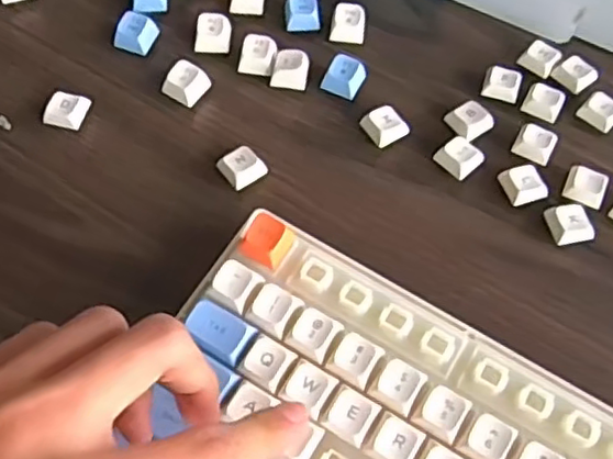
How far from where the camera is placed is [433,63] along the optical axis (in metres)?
0.381

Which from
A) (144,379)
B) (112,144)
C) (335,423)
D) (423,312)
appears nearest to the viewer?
(144,379)

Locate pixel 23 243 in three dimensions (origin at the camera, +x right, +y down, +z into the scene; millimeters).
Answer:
(-132, 6, 329)

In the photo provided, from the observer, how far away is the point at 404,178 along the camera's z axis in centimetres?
35.0

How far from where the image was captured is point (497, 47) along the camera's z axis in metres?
0.385

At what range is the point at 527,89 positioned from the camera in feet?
1.206

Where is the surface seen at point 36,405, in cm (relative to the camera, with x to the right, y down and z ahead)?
(-7.2, 4.7, 18.9)

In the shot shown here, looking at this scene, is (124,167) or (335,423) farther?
(124,167)

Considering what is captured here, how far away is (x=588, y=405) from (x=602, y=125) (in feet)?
0.502

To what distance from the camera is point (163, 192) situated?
344 mm

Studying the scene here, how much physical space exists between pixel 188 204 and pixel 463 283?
135mm

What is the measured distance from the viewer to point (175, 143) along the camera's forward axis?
357 millimetres

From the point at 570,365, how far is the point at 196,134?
8.29 inches

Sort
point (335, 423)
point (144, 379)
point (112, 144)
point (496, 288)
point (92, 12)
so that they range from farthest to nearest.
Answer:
point (92, 12)
point (112, 144)
point (496, 288)
point (335, 423)
point (144, 379)

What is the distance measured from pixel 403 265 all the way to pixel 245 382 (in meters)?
0.099

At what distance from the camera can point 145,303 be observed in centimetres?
32.0

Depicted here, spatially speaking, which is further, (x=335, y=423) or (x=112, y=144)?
(x=112, y=144)

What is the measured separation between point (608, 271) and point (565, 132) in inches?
3.07

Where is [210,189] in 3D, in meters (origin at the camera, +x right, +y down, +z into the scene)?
(-0.047, -0.020, 0.345)

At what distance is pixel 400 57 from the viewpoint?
0.383 metres

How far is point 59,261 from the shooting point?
1.070 feet

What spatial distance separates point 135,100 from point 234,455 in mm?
218

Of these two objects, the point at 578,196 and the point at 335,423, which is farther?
the point at 578,196
